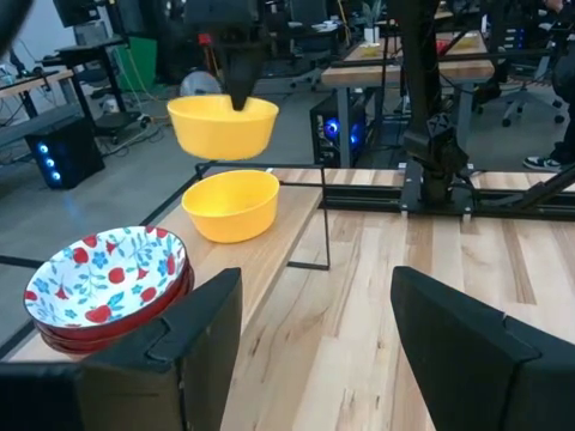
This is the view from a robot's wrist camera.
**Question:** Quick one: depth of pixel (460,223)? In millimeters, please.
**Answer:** 690 mm

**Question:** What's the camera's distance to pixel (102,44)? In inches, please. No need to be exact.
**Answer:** 147 in

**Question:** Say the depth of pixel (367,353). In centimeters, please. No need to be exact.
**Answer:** 48 cm

